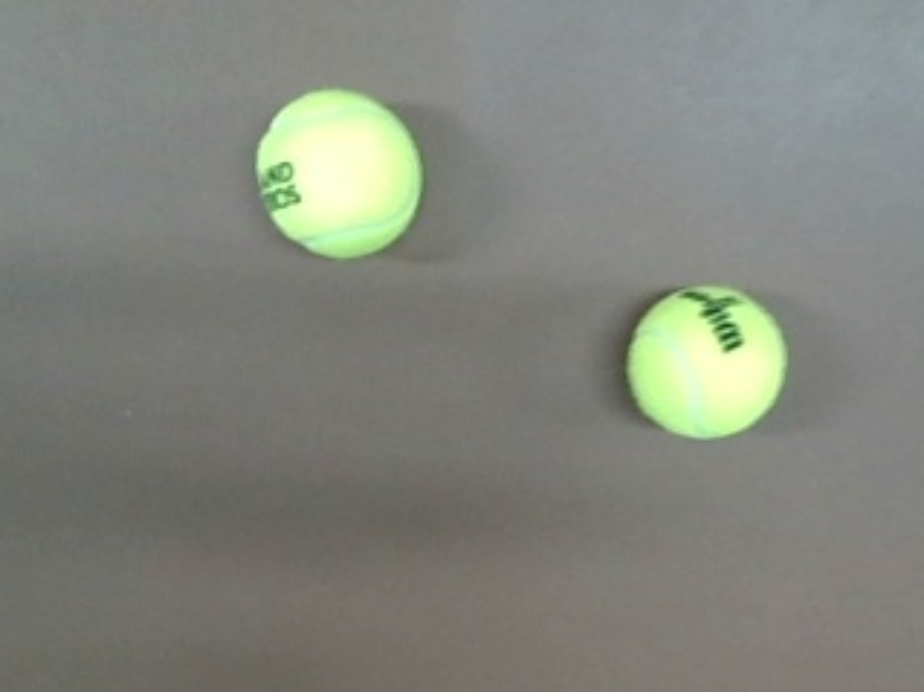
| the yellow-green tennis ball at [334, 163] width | 7cm |
